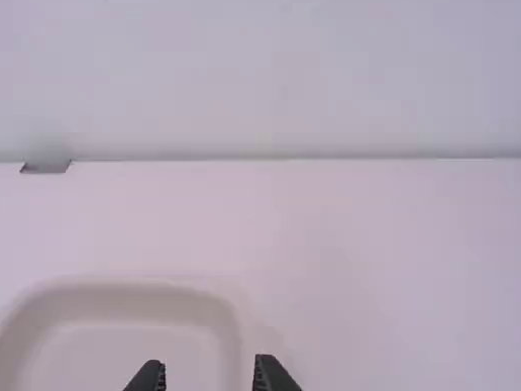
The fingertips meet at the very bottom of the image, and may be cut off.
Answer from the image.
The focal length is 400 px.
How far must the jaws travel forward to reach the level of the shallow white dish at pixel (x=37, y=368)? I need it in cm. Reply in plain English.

Approximately 16.3 cm.

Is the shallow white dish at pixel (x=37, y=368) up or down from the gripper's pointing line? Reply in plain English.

It's down in the gripper's frame.

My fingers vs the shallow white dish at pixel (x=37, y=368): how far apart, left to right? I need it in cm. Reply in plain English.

Estimate: 13.7 cm left.

